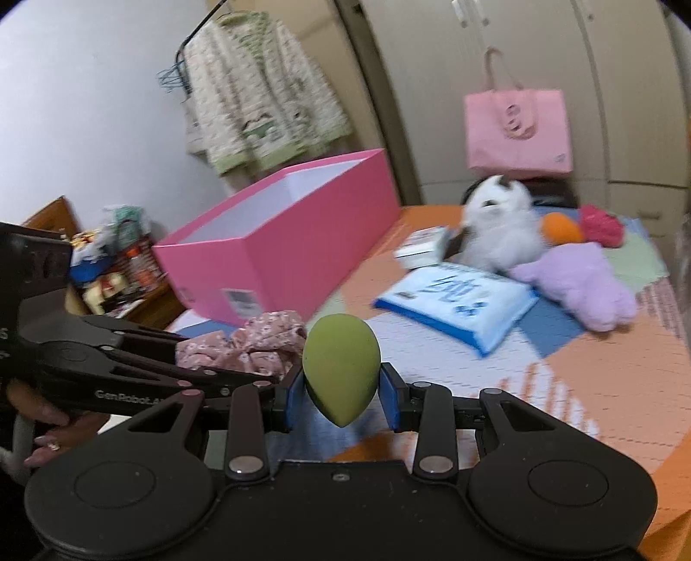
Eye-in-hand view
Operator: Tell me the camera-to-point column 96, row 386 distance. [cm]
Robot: Somewhere near 10.9 cm.
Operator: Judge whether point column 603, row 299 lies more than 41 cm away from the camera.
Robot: No.
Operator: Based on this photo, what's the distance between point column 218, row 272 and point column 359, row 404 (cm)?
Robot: Just about 21.6 cm.
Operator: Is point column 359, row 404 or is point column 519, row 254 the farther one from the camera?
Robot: Point column 519, row 254 is the farther one.
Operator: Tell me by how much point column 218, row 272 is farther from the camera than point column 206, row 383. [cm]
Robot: by 14.2 cm
